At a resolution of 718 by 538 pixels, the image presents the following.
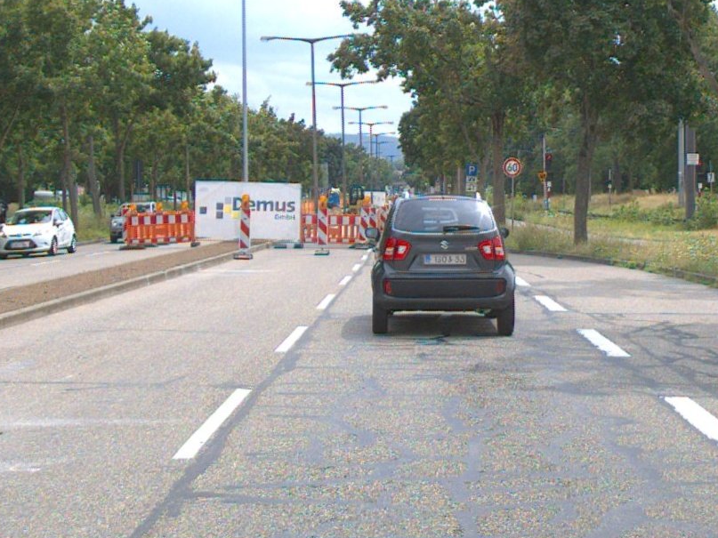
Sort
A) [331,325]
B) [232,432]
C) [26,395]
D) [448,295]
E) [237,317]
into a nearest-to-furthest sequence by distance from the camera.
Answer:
1. [232,432]
2. [26,395]
3. [448,295]
4. [331,325]
5. [237,317]

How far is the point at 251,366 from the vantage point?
1322 cm

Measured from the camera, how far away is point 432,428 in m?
9.83

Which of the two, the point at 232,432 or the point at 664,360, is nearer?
the point at 232,432

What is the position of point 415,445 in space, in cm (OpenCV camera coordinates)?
(37, 108, 921)

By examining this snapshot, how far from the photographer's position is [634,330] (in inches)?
678

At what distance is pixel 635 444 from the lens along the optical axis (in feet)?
30.1

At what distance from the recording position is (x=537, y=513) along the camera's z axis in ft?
23.3

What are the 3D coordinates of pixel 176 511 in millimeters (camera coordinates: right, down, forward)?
(-901, 1148, 7308)

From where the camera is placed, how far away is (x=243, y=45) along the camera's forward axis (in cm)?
4674

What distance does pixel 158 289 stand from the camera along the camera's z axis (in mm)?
25543

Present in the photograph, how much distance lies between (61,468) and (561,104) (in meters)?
38.6

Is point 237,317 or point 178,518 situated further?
point 237,317

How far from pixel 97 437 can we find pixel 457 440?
7.59ft

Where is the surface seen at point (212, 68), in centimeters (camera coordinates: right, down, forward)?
(-718, -940, 7091)

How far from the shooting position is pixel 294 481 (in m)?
8.06

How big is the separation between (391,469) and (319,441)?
1.09m

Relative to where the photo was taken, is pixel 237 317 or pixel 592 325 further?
pixel 237 317

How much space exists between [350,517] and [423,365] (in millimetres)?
6512

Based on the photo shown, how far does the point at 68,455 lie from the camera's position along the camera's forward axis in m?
8.76

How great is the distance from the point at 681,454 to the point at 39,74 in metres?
42.4

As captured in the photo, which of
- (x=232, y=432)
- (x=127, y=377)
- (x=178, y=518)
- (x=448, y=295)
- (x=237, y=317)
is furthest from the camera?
(x=237, y=317)

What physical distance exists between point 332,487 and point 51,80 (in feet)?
149
